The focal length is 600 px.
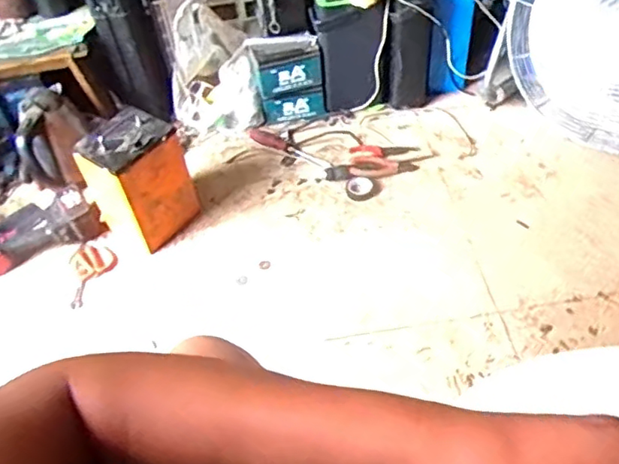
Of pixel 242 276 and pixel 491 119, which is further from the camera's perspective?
pixel 491 119

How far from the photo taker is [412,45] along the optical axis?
54.05 inches

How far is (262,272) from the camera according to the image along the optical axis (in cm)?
119.3

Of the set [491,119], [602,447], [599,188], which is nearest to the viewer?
[602,447]

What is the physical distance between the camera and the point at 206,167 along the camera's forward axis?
1.412 metres

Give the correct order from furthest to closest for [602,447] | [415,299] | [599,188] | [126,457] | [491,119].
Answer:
[491,119], [599,188], [415,299], [126,457], [602,447]

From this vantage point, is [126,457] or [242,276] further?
[242,276]

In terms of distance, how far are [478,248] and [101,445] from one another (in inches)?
38.53

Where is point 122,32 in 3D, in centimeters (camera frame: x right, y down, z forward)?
(-41.5, -44.3, 133.5)

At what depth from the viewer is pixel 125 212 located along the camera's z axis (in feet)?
4.174

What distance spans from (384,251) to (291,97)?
0.470 meters

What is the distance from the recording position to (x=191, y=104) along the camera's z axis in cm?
147.1

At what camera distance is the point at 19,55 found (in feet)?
4.058

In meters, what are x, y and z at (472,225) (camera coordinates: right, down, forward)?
(0.339, -0.013, 1.242)

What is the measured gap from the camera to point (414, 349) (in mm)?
1060

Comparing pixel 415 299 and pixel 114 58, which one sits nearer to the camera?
pixel 415 299

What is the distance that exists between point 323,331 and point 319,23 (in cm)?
69.9

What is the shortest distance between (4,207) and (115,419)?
1212mm

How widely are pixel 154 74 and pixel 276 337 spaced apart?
31.87 inches

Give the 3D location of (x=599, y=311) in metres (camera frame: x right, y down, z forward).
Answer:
(0.523, 0.143, 1.079)

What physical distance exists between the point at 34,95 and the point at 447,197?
2.968 ft

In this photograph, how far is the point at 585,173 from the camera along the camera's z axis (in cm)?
130.7

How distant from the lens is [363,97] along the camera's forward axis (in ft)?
4.844
